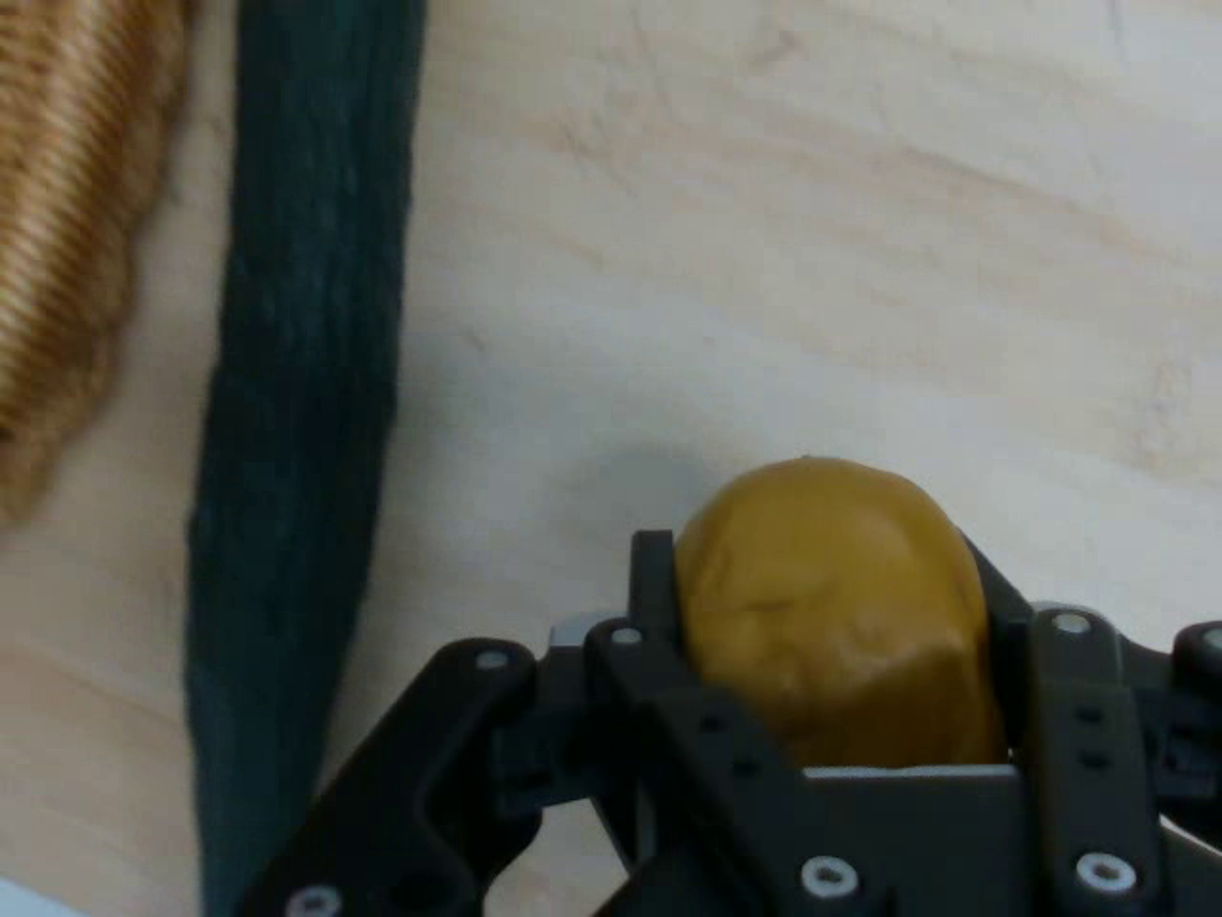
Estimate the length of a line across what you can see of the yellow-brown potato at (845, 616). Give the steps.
Actual span ≈ 4.1 cm
Edges: (685, 639), (984, 598)
Span in the image = √((984 − 685)² + (639 − 598)²) = 302 px
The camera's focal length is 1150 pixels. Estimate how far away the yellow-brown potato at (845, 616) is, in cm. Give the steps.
Depth = focal length × actual span ÷ span in the image = 1150 × 4.1 ÷ 302 = 15.6 cm
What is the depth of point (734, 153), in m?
0.243
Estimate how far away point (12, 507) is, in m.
0.244
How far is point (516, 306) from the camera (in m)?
0.243
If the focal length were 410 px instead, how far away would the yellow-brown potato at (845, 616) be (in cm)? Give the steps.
Depth = focal length × actual span ÷ span in the image = 410 × 4.1 ÷ 302 = 5.6 cm
